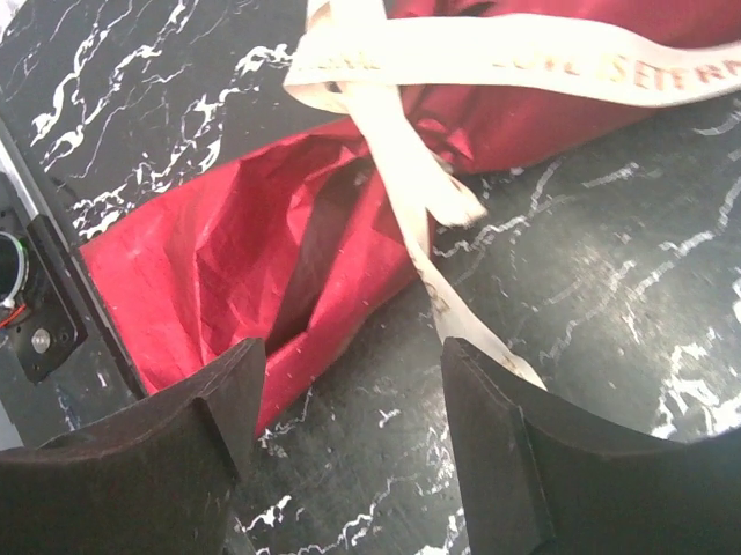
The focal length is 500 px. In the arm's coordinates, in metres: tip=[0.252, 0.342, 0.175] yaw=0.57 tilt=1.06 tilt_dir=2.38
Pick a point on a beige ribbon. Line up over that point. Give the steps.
Beige ribbon: at (369, 52)
Spot straight below the gripper: (445, 347)
Gap right in the picture: about -0.004 m
Gap up in the picture: about 0.123 m
Picture right, in the arm's axes = (cos(yaw), sin(yaw)) = (cos(0.57), sin(0.57)) = (0.842, 0.540)
Picture up, in the arm's axes = (-sin(yaw), cos(yaw)) = (-0.540, 0.842)
Move = gap right * picture right + gap up * picture up = -0.004 * (0.842, 0.540) + 0.123 * (-0.540, 0.842) = (-0.070, 0.101) m
New position = tip + move = (0.252, 0.342) + (-0.070, 0.101) = (0.182, 0.443) m
Distance to move = sqrt((-0.070)^2 + 0.101^2) = 0.123 m
Lined up already (within 0.02 m)? 0.123 >= 0.02, so no
